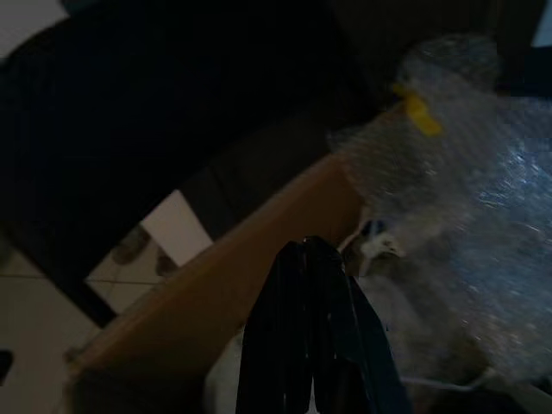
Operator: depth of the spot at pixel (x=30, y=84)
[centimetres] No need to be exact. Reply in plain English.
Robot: About 31 centimetres.
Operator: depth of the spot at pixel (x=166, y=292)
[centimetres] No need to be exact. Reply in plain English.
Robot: About 27 centimetres.
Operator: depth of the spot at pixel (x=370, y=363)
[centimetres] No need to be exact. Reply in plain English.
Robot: About 6 centimetres.
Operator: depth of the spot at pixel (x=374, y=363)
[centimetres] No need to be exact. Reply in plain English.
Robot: About 7 centimetres.
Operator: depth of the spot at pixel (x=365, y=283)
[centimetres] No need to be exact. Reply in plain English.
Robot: About 27 centimetres.
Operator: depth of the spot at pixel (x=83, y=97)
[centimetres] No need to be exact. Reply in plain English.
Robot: About 33 centimetres.
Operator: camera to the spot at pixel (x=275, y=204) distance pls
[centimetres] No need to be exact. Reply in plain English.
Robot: It's roughly 29 centimetres from the lens.
